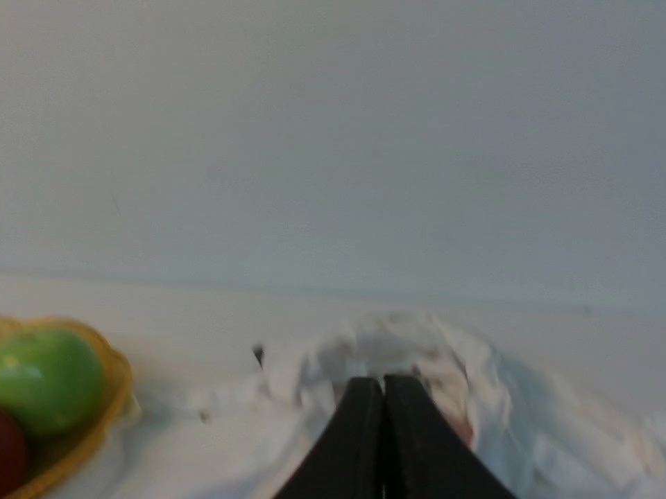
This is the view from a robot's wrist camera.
Input: From where the camera is, is the spot at pixel (113, 138) the more distant one compared to the spot at pixel (183, 427)?
Output: yep
Input: What depth does the camera see the spot at pixel (644, 161) at?
Output: ~0.484 m
Input: Estimate how far from the lens the spot at pixel (269, 466) is.
Output: ~0.355 m
Input: Judging from the image, how far is the spot at pixel (245, 149) from the spot at pixel (113, 138)?
Output: ~0.112 m
Input: does the spot at pixel (112, 33) sit further than 0.66 m away from the lens
Output: nope
Input: How far does the camera sit from the spot at pixel (245, 149)?
Output: ~0.526 m
Input: Looking at this photo, what's the depth of the spot at pixel (436, 97)?
Output: ~0.487 m
